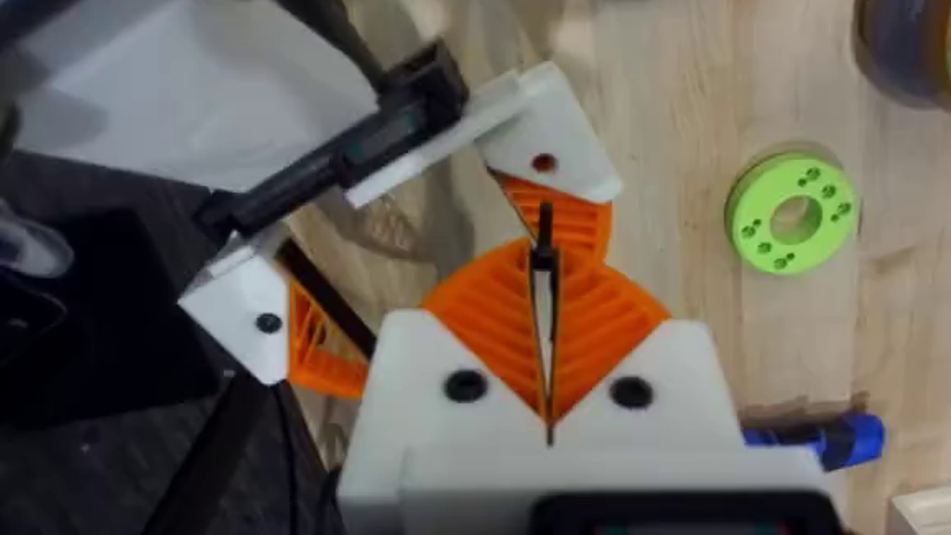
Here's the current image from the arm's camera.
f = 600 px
Let's figure out how wide the lime-green disc is.
(A) 1.8 inches
(B) 1.0 inches
(C) 0.5 inches
(D) 3.4 inches
(D)
what is distance of the lime-green disc to the camera
(A) 17.2 inches
(B) 24.5 inches
(A)
